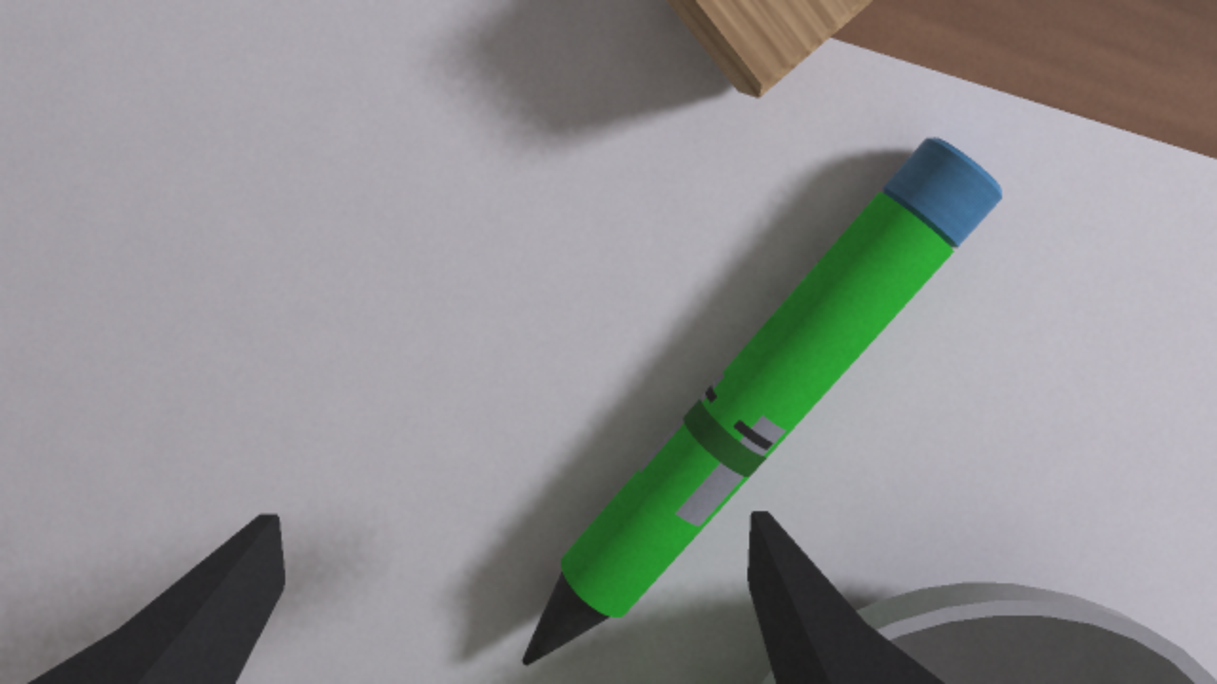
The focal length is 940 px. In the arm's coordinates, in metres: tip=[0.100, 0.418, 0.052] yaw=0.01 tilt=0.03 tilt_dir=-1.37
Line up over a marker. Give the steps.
Marker: at (769, 388)
Going straight down, the gripper lands at: (531, 430)
Gap right in the image ≈ 0.043 m
Gap up in the image ≈ 0.016 m
Image right, in the arm's axes = (cos(yaw), sin(yaw)) = (cos(0.01), sin(0.01)) = (1.000, 0.010)
Image up, in the arm's axes = (-sin(yaw), cos(yaw)) = (-0.010, 1.000)
Move = gap right × image right + gap up × image up = 0.043 × (1.000, 0.010) + 0.016 × (-0.010, 1.000) = (0.043, 0.016) m
New position = tip + move = (0.100, 0.418) + (0.043, 0.016) = (0.143, 0.434) m
Distance to move = √(0.043² + 0.016²) = 0.046 m
Lined up to begin with (within 0.02 m)? 0.046 ≥ 0.02, so no
